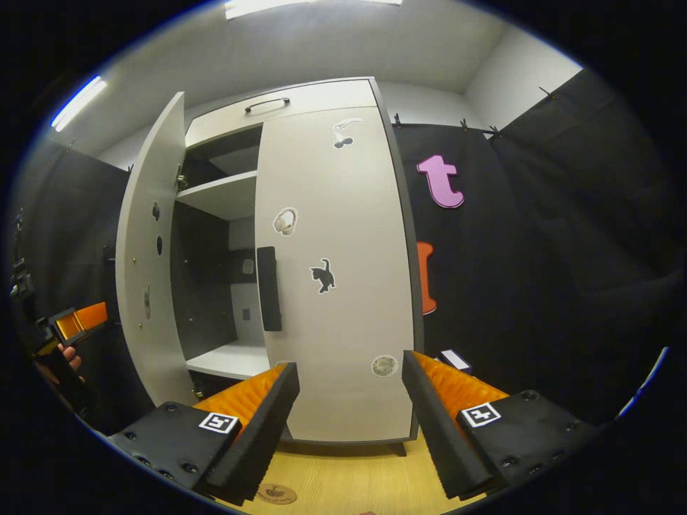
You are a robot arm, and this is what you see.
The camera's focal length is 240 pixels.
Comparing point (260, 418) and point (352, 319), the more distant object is point (352, 319).
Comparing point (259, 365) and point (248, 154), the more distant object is point (248, 154).
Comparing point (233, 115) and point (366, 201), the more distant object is point (233, 115).
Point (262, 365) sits 0.443m from the camera.
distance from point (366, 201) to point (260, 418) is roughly 0.348m
